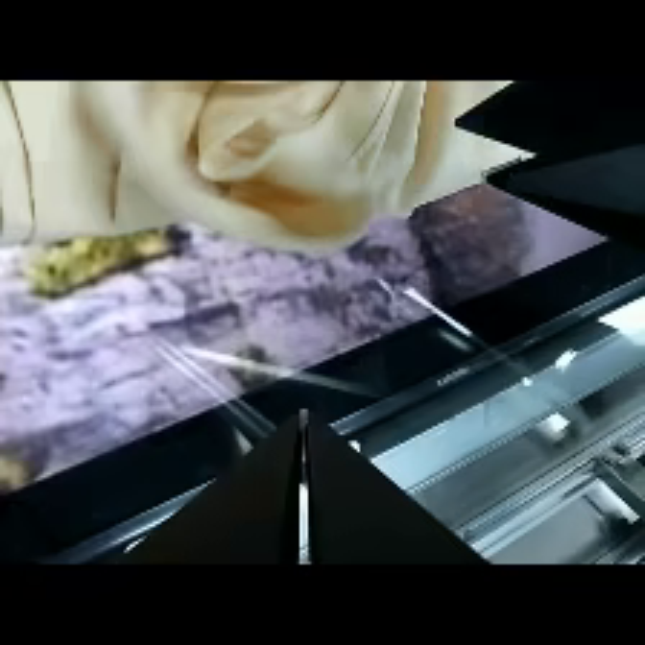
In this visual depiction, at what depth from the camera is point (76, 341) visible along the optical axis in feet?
1.077

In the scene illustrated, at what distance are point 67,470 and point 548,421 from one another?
349 millimetres

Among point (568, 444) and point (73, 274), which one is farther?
point (568, 444)

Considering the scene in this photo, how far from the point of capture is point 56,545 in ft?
1.165

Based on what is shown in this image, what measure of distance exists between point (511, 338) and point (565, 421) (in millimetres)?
89

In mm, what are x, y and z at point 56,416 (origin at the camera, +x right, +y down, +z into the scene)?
(-118, 40, 335)

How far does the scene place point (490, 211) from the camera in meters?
0.453

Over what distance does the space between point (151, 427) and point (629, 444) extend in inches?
15.45

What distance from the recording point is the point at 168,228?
335mm

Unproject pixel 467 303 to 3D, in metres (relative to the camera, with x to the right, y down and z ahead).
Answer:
(0.113, -0.020, 0.469)

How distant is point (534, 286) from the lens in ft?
1.640

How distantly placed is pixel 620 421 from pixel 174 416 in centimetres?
38.5

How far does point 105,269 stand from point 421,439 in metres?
0.234

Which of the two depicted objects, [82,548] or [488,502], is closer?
[82,548]

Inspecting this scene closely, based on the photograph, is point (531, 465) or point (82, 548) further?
point (531, 465)

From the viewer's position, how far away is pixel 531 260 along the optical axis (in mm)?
490

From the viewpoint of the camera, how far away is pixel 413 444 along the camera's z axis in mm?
449

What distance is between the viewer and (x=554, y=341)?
20.41 inches

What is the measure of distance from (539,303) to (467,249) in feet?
0.306

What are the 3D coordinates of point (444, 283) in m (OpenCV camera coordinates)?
(0.094, -0.033, 0.451)

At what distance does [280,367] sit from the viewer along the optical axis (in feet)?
1.315
